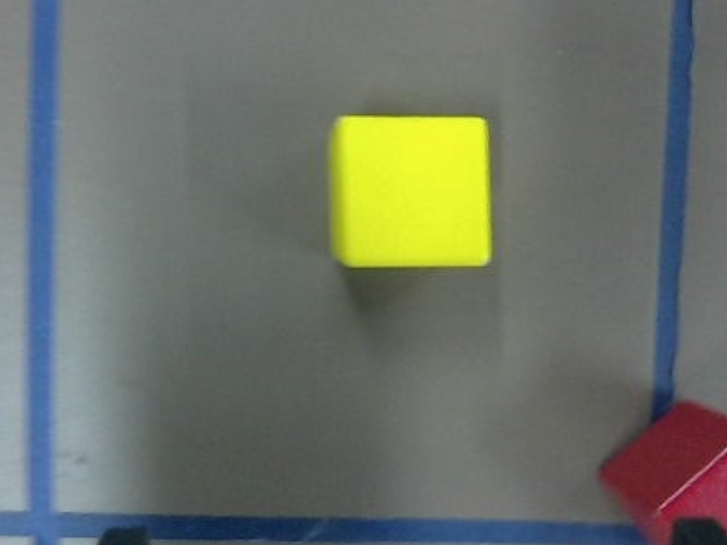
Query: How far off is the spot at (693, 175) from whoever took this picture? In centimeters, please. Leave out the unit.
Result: 34.2
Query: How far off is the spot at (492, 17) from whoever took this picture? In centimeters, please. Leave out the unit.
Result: 32.7
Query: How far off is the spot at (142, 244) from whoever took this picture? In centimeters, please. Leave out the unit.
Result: 31.9
